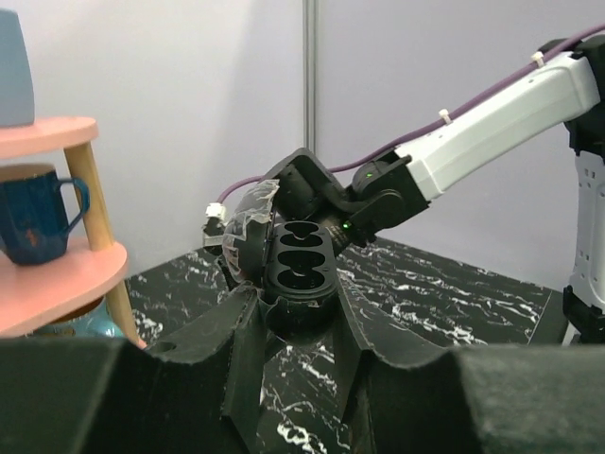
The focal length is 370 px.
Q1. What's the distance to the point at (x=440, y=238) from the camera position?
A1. 0.929m

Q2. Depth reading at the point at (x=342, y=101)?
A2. 0.991m

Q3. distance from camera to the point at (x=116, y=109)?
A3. 0.681m

